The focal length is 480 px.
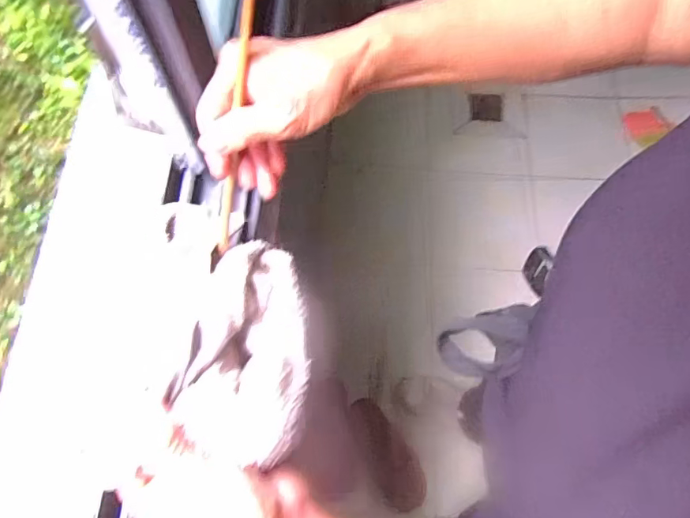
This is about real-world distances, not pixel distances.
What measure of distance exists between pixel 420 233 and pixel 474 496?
28.16 inches

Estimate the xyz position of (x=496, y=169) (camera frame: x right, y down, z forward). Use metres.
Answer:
(0.462, -0.273, 1.458)

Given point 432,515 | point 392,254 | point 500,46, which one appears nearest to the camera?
point 500,46

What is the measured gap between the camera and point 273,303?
0.359m

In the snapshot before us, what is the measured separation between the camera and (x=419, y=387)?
121.7cm

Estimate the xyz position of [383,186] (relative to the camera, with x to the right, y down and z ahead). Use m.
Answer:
(0.114, -0.214, 1.422)

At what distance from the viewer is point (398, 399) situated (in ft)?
3.947

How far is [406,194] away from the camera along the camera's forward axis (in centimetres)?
143.4

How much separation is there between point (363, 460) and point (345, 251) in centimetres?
56.4

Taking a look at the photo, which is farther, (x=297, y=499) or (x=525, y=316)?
(x=525, y=316)

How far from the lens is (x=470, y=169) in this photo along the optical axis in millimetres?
1449

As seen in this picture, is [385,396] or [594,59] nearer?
[594,59]

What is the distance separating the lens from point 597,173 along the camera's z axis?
146.6 cm

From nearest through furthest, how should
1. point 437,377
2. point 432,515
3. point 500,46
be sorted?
point 500,46 → point 432,515 → point 437,377

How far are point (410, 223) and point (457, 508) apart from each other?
2.519 feet

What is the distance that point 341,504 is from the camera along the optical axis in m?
1.081

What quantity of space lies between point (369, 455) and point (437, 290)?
49.0cm

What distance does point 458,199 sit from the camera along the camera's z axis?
4.799ft

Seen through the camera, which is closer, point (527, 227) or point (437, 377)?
point (437, 377)

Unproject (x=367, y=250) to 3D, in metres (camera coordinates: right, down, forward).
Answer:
(0.066, -0.024, 1.405)

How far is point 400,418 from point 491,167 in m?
0.787

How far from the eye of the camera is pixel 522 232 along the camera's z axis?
4.746 feet

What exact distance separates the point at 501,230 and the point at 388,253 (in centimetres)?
35.5
